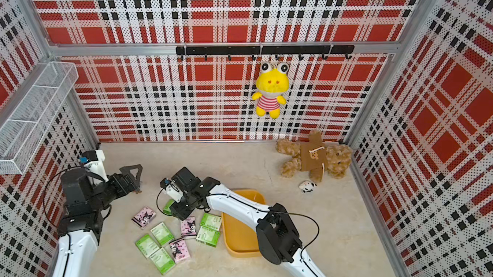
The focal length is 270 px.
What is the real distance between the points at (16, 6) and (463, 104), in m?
1.279
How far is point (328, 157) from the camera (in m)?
1.062
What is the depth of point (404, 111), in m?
0.931
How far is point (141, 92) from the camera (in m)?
1.078
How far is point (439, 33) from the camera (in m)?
0.787
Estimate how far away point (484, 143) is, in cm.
65.9
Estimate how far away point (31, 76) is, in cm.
83.3
